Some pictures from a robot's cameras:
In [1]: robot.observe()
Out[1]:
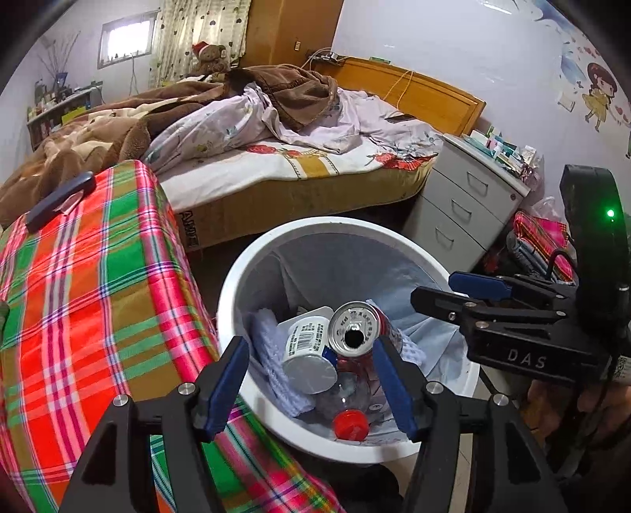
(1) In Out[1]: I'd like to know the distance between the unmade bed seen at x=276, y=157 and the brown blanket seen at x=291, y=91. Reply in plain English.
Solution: The distance is about 38.8 cm.
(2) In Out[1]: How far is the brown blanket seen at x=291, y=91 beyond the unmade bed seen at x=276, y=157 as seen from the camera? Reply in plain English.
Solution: 11.1 cm, approximately.
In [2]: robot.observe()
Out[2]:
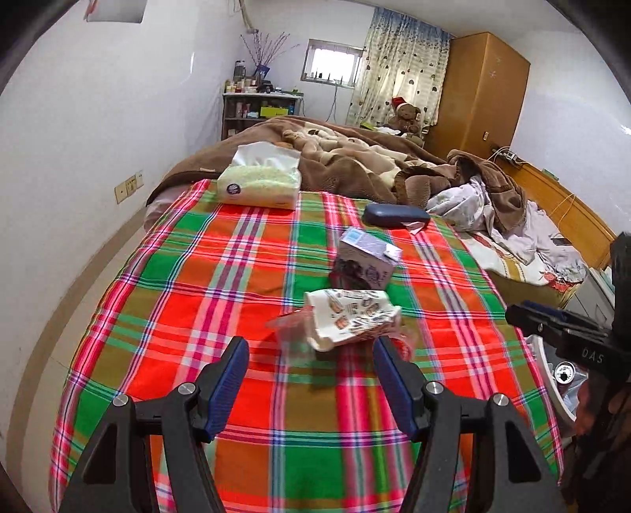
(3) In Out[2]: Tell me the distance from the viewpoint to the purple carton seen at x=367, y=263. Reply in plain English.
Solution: 26.7 cm.
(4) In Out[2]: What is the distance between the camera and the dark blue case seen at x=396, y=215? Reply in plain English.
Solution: Around 41.1 cm.
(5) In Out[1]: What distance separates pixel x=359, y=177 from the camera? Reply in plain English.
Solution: Roughly 70.9 cm from the viewpoint.
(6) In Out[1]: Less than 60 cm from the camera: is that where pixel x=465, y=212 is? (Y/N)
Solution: N
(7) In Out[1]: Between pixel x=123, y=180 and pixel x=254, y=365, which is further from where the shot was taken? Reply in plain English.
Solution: Pixel x=123, y=180 is the more distant one.
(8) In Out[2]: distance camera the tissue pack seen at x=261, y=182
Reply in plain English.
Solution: Looks like 37.3 cm.
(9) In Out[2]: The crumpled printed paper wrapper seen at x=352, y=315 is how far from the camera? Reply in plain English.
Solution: About 22.9 cm.
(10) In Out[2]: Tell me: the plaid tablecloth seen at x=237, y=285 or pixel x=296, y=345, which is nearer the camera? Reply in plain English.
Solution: Going with pixel x=296, y=345.
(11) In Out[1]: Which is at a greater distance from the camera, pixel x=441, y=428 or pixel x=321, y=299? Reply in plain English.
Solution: My answer is pixel x=321, y=299.
